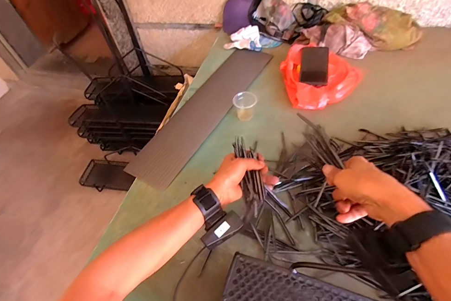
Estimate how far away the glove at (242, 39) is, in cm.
93.8
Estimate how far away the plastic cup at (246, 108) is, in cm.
70.7
